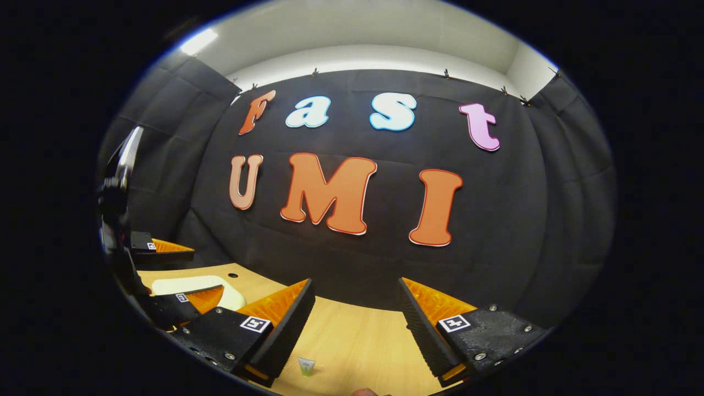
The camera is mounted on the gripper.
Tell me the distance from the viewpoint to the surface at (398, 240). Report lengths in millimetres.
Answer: 581 mm
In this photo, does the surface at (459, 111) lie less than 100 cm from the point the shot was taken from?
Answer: yes
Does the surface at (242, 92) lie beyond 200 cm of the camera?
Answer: no
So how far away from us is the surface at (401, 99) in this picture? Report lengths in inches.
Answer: 23.7 in
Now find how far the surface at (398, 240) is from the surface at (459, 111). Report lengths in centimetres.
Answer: 64.0 cm
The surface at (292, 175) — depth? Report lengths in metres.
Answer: 0.674 m
